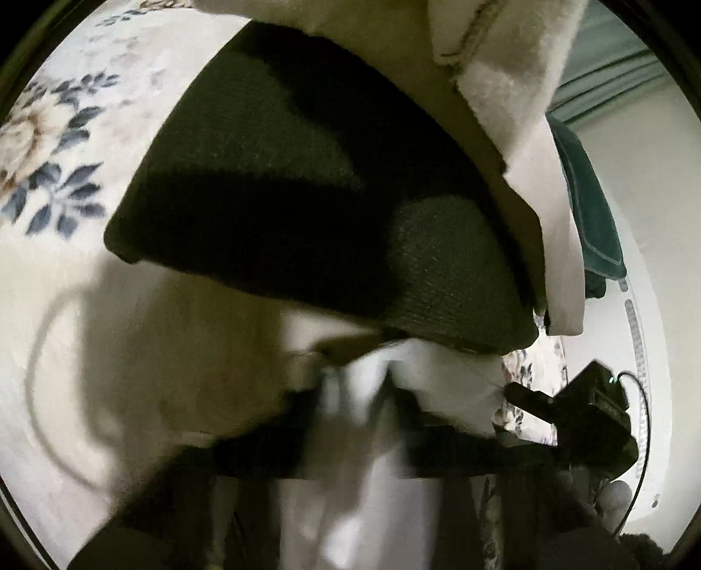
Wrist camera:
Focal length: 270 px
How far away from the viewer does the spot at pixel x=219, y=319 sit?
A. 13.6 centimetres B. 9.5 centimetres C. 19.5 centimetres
A.
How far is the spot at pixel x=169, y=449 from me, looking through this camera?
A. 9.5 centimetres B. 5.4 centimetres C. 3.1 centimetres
A.
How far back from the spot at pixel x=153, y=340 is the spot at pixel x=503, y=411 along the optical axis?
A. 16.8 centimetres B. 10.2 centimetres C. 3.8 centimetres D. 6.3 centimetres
A.
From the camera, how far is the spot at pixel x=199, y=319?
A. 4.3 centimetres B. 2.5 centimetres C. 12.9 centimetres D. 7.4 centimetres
C.
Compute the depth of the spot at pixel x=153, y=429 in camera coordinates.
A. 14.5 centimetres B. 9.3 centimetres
B.
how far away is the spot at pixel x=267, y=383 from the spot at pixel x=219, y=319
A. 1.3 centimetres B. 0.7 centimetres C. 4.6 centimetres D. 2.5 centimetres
C.
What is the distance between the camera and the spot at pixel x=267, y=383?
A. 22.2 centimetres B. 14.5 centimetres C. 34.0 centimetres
B.
